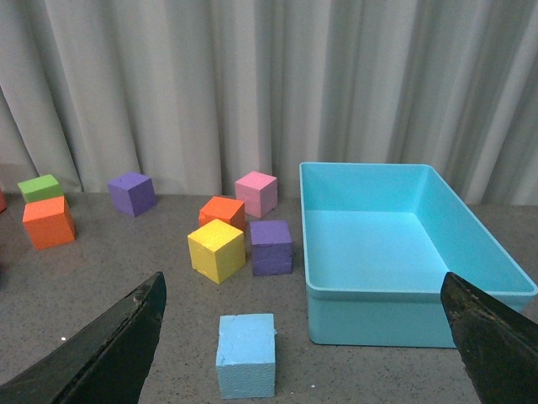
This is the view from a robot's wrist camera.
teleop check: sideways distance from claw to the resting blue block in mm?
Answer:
Left: 31 millimeters.
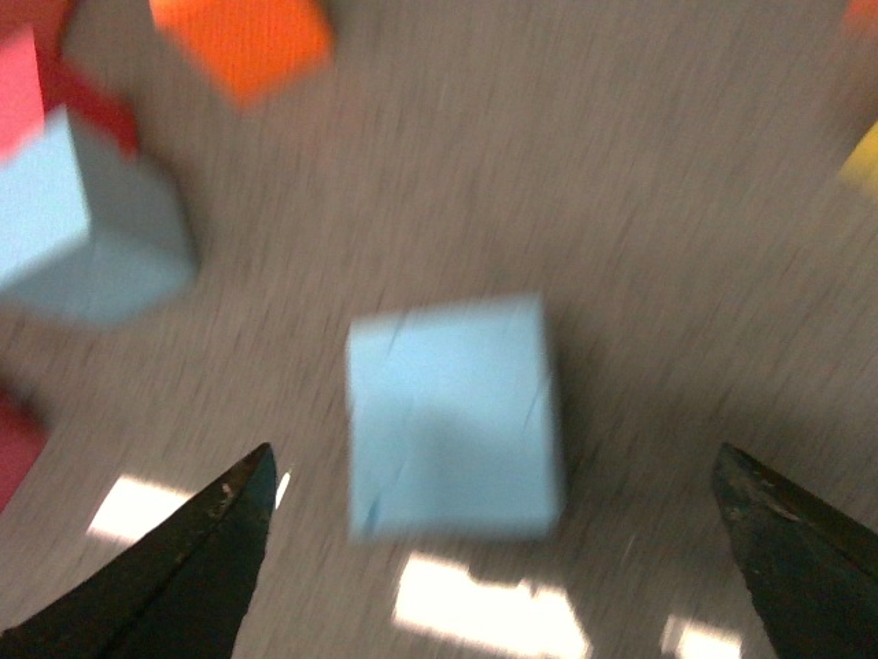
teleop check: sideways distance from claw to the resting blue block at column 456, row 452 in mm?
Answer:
Left: 4 millimeters.
